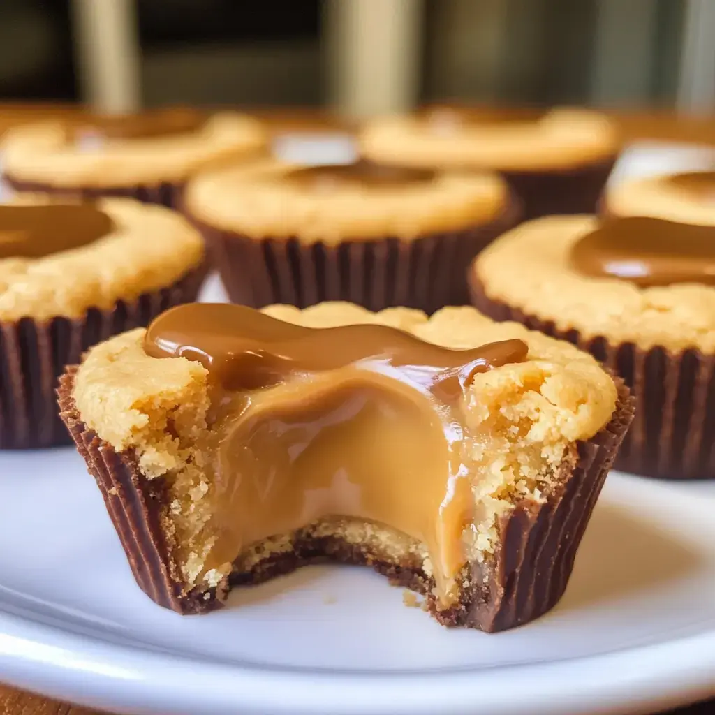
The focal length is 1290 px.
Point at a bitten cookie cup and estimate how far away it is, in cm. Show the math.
Pixel: (500, 453)
Endpoints: (89, 466), (603, 475)
Size in pixels = √((603 - 89)² + (475 - 466)²) = 514 px
Actual size ≈ 4.5 cm
Distance from the camera = focal length · actual size / size in pixels = 1290 · 4.5 / 514 = 11.3 cm
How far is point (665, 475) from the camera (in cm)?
13.7
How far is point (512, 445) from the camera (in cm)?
11.0
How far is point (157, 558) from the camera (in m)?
0.114
